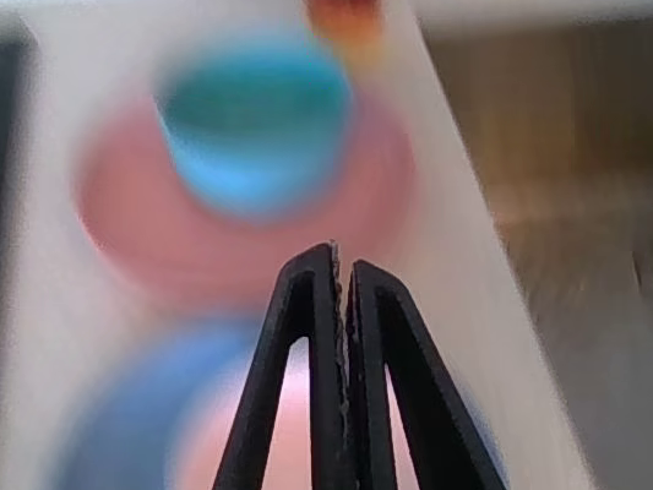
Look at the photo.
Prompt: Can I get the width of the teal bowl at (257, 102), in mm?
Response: ~104mm.

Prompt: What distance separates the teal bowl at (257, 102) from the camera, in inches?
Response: ~19.3in.

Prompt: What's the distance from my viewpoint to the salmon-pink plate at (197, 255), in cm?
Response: ~44.2cm.

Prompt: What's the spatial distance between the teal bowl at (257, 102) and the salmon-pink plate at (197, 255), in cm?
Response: ~11.5cm.

